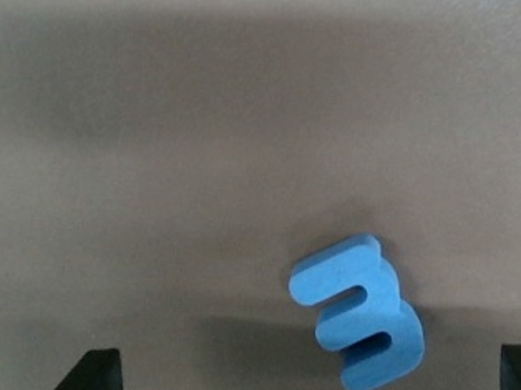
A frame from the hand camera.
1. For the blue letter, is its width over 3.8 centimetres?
No.
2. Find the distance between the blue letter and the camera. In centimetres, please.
15.7
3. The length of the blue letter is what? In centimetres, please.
3.7
